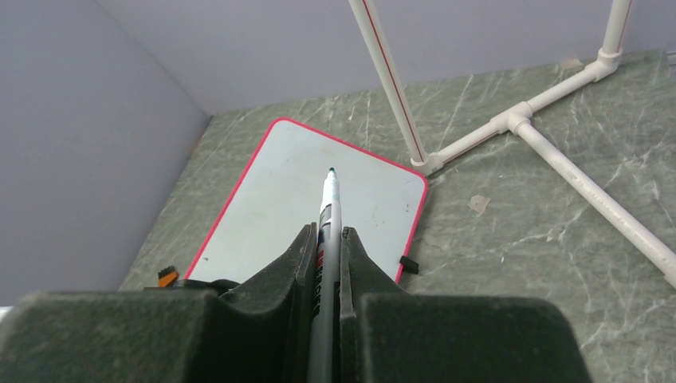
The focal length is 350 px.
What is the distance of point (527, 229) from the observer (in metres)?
0.538

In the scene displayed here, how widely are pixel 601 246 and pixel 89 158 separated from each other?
1.029 metres

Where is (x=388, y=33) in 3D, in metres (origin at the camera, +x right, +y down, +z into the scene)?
(0.094, -0.332, 0.730)

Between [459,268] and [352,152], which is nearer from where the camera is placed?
[459,268]

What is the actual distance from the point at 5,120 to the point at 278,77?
57.1 cm

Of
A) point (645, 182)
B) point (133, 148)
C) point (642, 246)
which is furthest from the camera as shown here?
point (133, 148)

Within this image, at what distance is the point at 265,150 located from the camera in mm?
603

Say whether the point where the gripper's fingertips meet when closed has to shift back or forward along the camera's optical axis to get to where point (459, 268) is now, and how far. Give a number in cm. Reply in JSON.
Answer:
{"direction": "forward", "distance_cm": 39.6}

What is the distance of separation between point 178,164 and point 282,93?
381mm

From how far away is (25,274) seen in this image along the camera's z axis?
2.287ft

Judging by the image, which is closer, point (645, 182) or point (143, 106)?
point (645, 182)

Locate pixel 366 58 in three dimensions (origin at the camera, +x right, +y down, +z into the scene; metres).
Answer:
(0.051, -0.303, 0.798)

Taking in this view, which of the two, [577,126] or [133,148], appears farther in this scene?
[133,148]

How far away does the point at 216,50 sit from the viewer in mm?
886

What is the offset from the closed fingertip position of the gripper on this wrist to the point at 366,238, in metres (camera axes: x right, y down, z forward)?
(0.041, 0.059, 0.407)

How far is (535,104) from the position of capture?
626mm

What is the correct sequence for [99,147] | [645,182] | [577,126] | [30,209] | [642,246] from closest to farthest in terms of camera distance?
[642,246], [645,182], [577,126], [30,209], [99,147]

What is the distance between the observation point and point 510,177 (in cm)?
59.6

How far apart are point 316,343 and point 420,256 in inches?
20.05

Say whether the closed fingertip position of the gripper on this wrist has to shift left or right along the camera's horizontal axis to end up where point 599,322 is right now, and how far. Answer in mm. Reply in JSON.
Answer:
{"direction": "right", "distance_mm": 334}

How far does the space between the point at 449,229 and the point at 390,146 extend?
23.4 cm

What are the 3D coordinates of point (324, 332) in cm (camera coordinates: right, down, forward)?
(-0.6, 4.0, 9.8)

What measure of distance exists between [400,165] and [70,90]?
75.8 centimetres

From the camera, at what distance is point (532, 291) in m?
0.488

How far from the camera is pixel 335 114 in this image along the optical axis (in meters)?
0.868

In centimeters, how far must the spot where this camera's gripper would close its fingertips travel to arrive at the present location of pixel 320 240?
1.3

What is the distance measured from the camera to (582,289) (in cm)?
46.7
